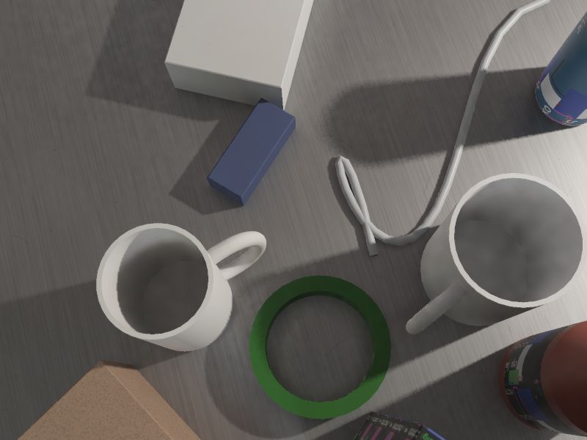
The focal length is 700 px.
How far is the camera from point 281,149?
54.5 cm

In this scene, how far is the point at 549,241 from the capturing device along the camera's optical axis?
0.465 meters

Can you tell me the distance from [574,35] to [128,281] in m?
0.339

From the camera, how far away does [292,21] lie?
0.522m

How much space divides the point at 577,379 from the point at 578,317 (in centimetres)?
14.1

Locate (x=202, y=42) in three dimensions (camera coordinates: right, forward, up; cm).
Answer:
(-6.7, 51.9, 13.1)

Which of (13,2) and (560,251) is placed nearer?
(560,251)

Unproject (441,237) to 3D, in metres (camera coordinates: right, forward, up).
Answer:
(0.093, 0.442, -0.011)

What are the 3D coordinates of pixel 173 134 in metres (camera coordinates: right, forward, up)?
(-0.094, 0.551, 0.067)

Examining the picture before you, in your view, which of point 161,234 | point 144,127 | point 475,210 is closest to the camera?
point 161,234

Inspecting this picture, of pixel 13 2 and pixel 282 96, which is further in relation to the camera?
pixel 13 2

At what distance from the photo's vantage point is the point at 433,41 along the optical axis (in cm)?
56.6

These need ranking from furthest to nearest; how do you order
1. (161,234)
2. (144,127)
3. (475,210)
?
(144,127) → (475,210) → (161,234)

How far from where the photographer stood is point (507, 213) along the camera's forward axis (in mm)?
491

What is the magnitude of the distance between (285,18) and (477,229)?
8.34 inches

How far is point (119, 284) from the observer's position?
1.476ft

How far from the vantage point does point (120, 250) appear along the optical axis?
0.428 metres

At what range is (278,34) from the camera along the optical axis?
52.0 centimetres

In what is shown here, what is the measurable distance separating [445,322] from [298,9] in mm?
255

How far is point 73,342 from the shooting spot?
0.513 metres

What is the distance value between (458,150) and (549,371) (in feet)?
0.648

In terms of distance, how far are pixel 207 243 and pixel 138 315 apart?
2.95 inches
